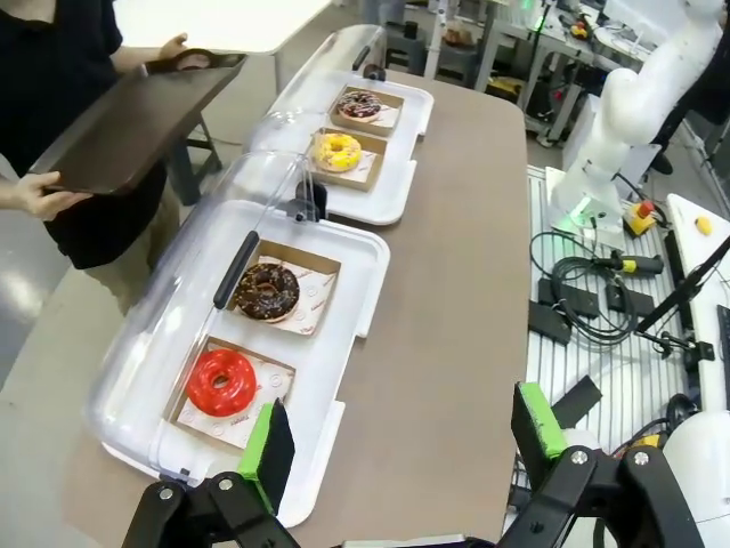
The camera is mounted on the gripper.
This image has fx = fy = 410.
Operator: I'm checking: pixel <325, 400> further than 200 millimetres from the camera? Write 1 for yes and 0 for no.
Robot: 1
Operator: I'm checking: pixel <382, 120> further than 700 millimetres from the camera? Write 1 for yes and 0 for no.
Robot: 1
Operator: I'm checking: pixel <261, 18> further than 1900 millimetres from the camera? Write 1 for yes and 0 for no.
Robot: 0
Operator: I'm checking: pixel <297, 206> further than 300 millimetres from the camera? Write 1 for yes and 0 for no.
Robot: 1
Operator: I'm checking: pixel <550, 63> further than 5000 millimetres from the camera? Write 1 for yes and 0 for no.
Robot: 0
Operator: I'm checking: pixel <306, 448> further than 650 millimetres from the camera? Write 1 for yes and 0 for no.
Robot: 0
